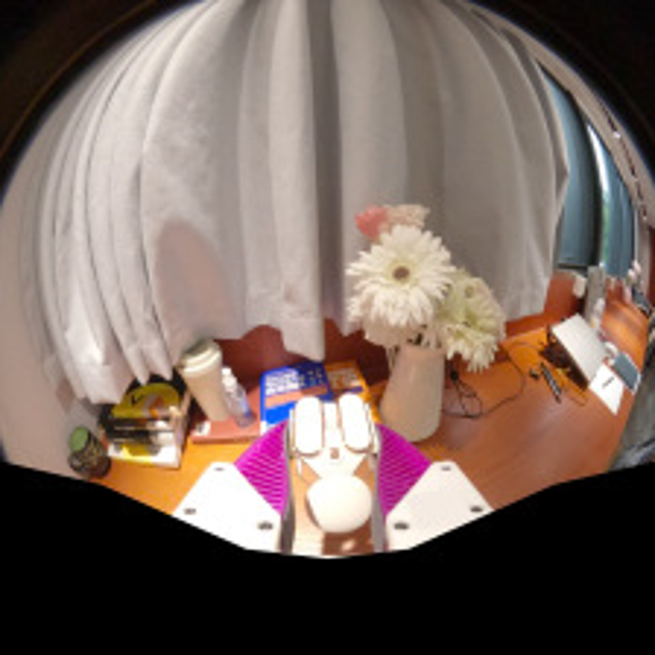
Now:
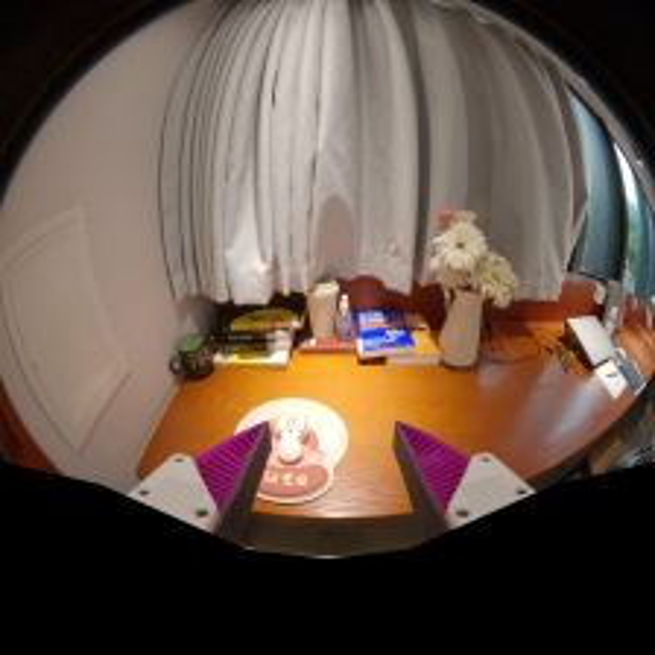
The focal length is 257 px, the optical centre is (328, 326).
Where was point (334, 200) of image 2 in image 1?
[175, 226]
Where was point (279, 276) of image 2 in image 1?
[126, 360]
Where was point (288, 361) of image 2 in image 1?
[178, 458]
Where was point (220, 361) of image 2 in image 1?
[114, 455]
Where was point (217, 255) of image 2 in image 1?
[57, 341]
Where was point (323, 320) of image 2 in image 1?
[210, 400]
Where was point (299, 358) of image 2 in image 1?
[194, 450]
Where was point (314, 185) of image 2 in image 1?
[141, 211]
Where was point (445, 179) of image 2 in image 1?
[368, 157]
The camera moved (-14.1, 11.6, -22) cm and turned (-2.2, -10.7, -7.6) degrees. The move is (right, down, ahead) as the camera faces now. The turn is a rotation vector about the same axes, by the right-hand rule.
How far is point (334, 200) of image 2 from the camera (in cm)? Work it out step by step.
Same point in image 1: (175, 226)
Lens distortion: too large to triangulate
Depth by eye ≈ 51.8 cm
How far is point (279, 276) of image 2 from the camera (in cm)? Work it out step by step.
Same point in image 1: (126, 360)
Lens distortion: too large to triangulate
Depth by eye ≈ 57.0 cm
